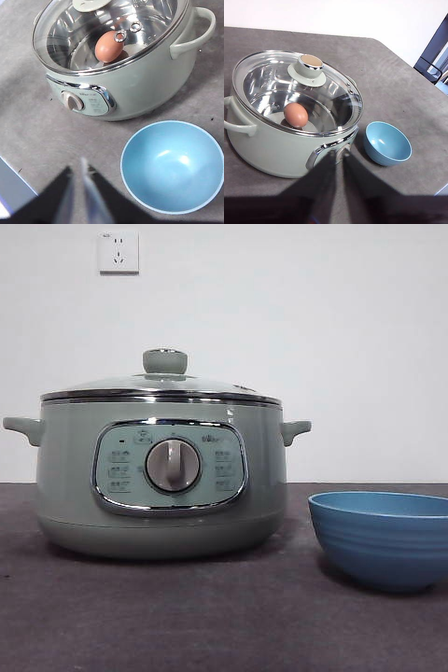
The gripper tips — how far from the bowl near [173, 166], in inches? 9.8 inches
